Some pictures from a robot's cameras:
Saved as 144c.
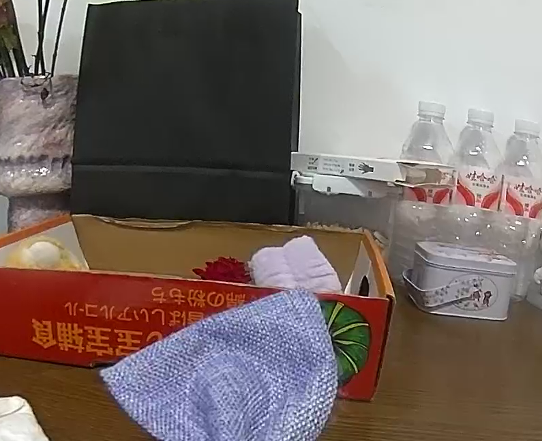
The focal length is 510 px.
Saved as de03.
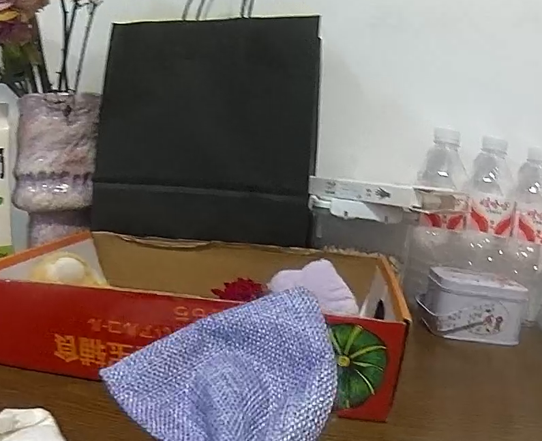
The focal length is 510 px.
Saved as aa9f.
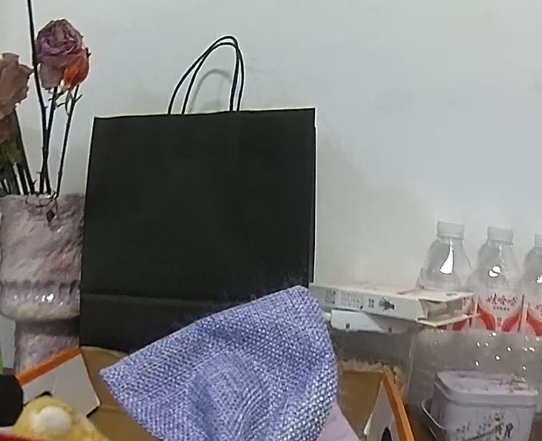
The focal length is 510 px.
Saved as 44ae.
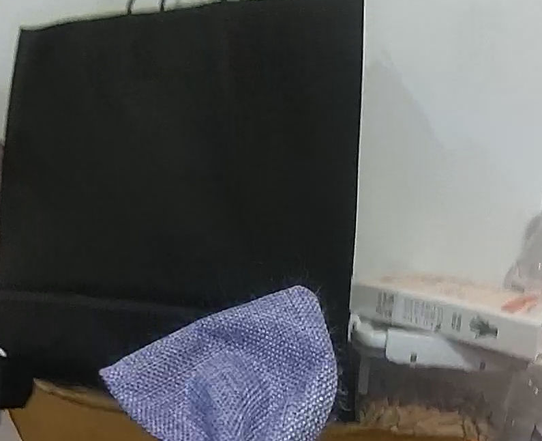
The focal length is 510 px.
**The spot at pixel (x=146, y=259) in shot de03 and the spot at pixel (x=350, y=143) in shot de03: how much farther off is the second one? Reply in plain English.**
Taking the spot at pixel (x=146, y=259) in shot de03 as the reference, the spot at pixel (x=350, y=143) in shot de03 is farther away by 9.0 cm.

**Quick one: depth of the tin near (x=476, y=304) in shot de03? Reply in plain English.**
The tin near (x=476, y=304) in shot de03 lies at roughly 49.6 cm from the camera.

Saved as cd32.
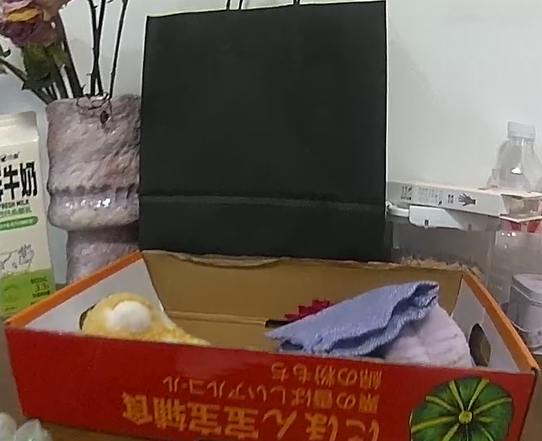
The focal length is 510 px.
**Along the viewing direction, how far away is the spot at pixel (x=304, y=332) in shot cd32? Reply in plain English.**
The spot at pixel (x=304, y=332) in shot cd32 sits 33.7 cm from the camera.

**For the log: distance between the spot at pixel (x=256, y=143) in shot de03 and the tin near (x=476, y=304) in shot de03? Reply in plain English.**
In the real scene, the spot at pixel (x=256, y=143) in shot de03 and the tin near (x=476, y=304) in shot de03 are separated by 28.6 cm, point to point.

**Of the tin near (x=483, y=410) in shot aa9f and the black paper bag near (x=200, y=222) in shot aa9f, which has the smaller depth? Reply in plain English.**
Comparing how far the tin near (x=483, y=410) in shot aa9f and the black paper bag near (x=200, y=222) in shot aa9f are from the camera, the nearer is the tin.

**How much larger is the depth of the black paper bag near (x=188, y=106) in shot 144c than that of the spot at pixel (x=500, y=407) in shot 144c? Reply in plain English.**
The black paper bag near (x=188, y=106) in shot 144c is more remote from the camera than the spot at pixel (x=500, y=407) in shot 144c by 23.2 cm.

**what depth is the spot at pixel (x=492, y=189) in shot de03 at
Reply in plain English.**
By my estimate, the spot at pixel (x=492, y=189) in shot de03 is 58.5 cm from the camera.

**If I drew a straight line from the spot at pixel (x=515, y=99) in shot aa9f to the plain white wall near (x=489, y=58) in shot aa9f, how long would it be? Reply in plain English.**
Going straight from the spot at pixel (x=515, y=99) in shot aa9f to the plain white wall near (x=489, y=58) in shot aa9f covers 6.0 cm.

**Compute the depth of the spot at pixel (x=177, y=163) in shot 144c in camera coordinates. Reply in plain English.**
The estimated depth of the spot at pixel (x=177, y=163) in shot 144c from the camera is 54.7 cm.

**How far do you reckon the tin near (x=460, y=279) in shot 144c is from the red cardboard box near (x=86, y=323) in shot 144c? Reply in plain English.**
The distance of the tin near (x=460, y=279) in shot 144c from the red cardboard box near (x=86, y=323) in shot 144c is about 36.5 cm.

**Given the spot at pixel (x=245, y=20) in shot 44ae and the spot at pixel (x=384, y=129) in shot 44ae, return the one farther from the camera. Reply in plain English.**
Depth comparison of the spot at pixel (x=245, y=20) in shot 44ae and the spot at pixel (x=384, y=129) in shot 44ae: the farther is the spot at pixel (x=384, y=129) in shot 44ae.

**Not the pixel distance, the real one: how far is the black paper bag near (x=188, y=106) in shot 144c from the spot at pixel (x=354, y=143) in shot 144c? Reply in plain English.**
A straight line from the black paper bag near (x=188, y=106) in shot 144c to the spot at pixel (x=354, y=143) in shot 144c would be 21.4 cm long.

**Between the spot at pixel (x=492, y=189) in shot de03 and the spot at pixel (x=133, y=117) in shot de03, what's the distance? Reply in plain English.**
A straight line from the spot at pixel (x=492, y=189) in shot de03 to the spot at pixel (x=133, y=117) in shot de03 would be 43.3 cm long.

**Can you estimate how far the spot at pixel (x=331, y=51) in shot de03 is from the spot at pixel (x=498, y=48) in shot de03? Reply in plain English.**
Going straight from the spot at pixel (x=498, y=48) in shot de03 to the spot at pixel (x=331, y=51) in shot de03 covers 22.0 cm.

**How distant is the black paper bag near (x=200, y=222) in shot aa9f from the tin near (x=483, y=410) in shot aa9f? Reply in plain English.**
Taking depth into account, the tin near (x=483, y=410) in shot aa9f and the black paper bag near (x=200, y=222) in shot aa9f are 34.3 cm apart.

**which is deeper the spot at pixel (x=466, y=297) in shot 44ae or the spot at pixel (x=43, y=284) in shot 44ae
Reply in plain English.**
Comparing how far the spot at pixel (x=466, y=297) in shot 44ae and the spot at pixel (x=43, y=284) in shot 44ae are from the camera, the farther is the spot at pixel (x=43, y=284) in shot 44ae.

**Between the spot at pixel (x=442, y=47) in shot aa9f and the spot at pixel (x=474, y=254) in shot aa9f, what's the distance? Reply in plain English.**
Between the spot at pixel (x=442, y=47) in shot aa9f and the spot at pixel (x=474, y=254) in shot aa9f, the distance is 26.3 cm.

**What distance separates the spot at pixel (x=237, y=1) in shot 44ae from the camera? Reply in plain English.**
The camera sees the spot at pixel (x=237, y=1) in shot 44ae at a depth of 29.5 cm.

